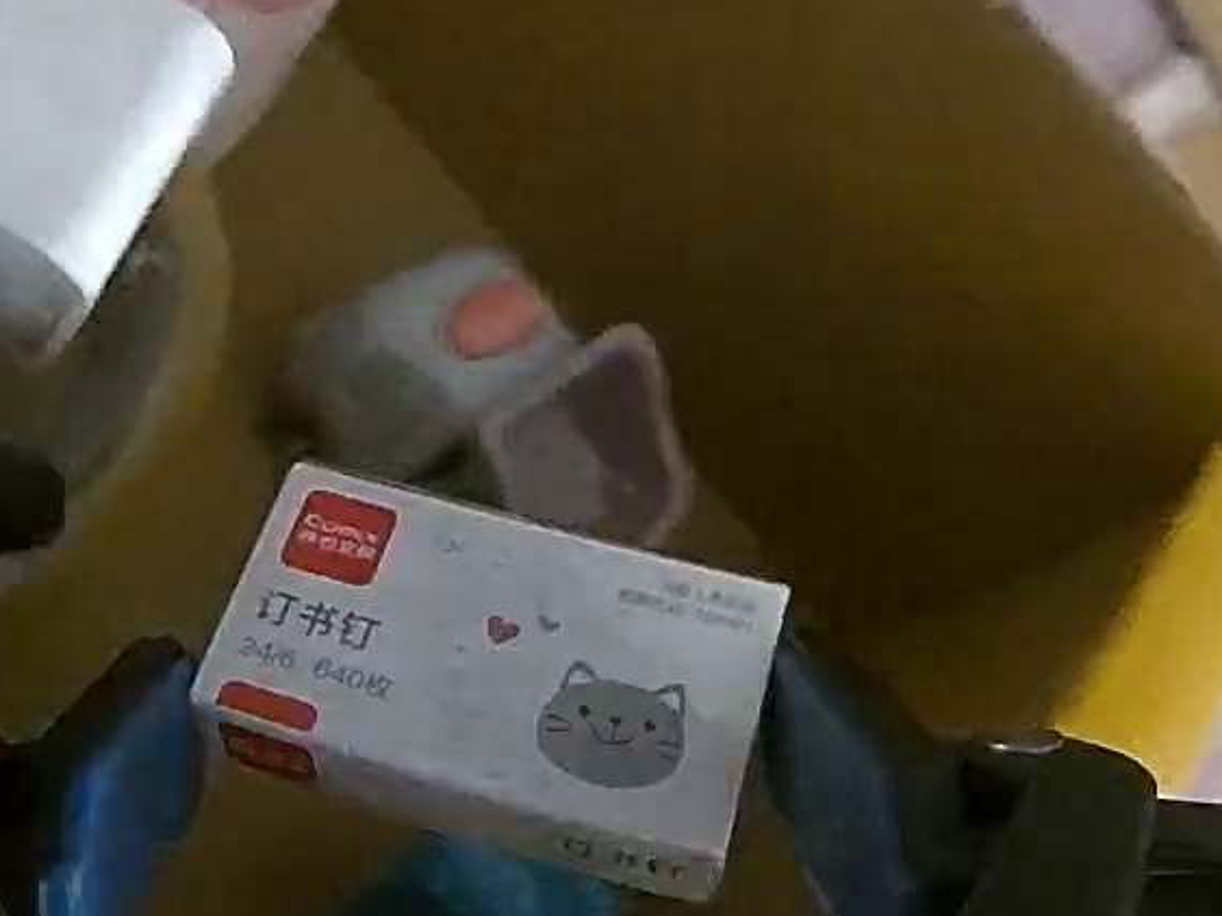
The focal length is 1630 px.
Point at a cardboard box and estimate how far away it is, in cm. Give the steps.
Pixel: (476, 673)
Opposite edges: (227, 611), (748, 748)
Span in pixels = sqrt((748 - 227)**2 + (748 - 611)**2) = 539 px
Actual span ~ 4.8 cm
Distance = focal length * actual span / span in pixels = 1630 * 4.8 / 539 = 14.5 cm
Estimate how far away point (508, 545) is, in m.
0.147
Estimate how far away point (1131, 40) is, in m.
0.434
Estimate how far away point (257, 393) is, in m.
0.258
